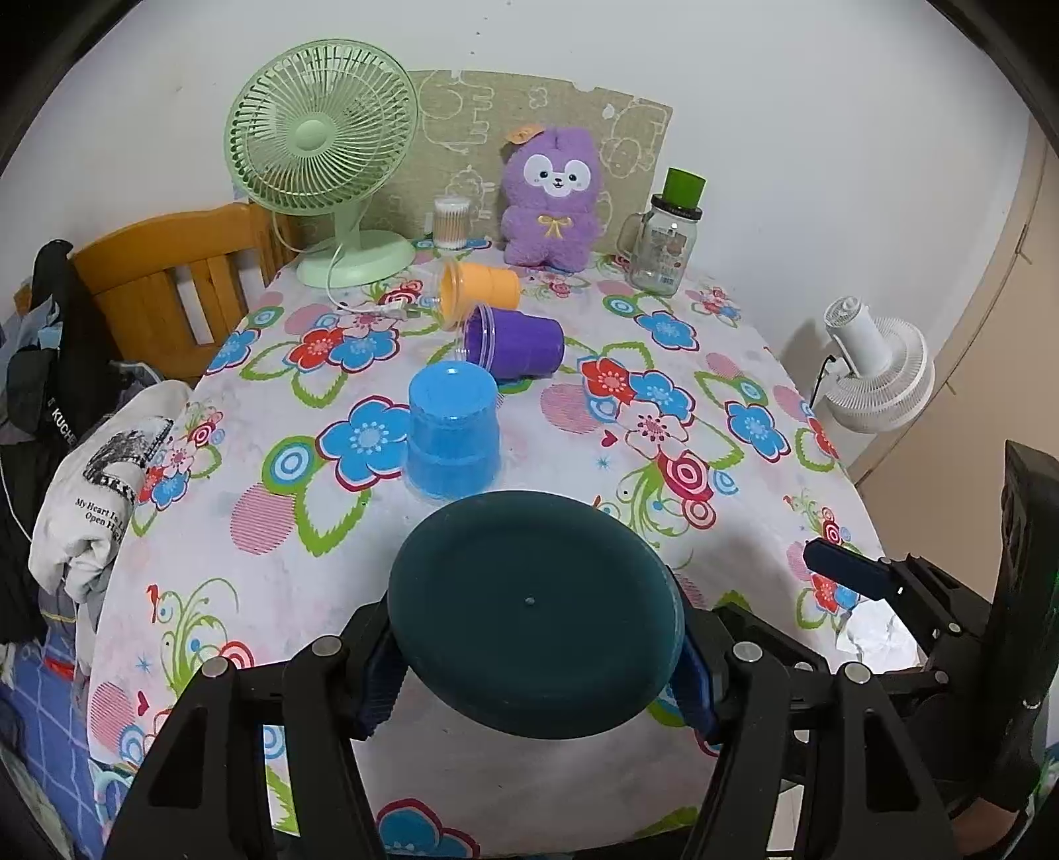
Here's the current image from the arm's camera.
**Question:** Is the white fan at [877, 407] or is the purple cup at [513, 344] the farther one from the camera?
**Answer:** The white fan

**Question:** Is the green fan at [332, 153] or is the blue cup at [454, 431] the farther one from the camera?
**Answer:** The green fan

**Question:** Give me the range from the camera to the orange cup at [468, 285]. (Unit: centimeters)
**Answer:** Roughly 36.3 cm

